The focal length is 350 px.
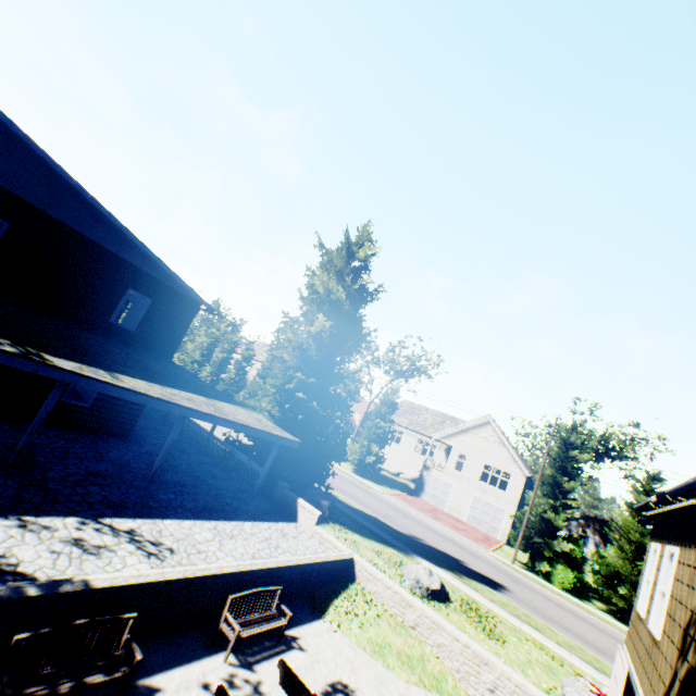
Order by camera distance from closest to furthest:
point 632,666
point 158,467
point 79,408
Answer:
point 632,666 → point 158,467 → point 79,408

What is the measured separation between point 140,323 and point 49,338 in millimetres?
4863

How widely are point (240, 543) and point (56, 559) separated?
5.06 m

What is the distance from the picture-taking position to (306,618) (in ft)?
33.9

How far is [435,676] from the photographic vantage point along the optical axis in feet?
32.9

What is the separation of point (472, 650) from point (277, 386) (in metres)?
12.8

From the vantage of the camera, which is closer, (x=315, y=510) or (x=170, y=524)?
(x=170, y=524)

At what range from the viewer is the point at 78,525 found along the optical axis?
26.6 ft

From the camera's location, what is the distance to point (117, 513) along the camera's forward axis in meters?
9.36

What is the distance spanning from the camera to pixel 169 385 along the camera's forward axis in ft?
42.3

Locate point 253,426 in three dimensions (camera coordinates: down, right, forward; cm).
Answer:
(328, -392, 1449)

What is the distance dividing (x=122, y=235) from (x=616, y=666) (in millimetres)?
19688

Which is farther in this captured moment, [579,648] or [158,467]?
[579,648]

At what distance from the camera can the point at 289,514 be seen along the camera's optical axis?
15.3m

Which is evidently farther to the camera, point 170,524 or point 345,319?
point 345,319

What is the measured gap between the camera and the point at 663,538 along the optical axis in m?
7.71

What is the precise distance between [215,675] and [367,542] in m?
10.4

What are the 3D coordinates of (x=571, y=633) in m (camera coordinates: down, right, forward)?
(13.66, 10.70, 16.66)

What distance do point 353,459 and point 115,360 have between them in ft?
97.2

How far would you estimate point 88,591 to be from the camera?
609cm

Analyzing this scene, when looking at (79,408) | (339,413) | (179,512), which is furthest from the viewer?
(339,413)

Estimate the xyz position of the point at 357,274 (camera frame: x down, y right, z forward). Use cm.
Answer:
(-412, 52, 1955)

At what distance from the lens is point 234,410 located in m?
15.0
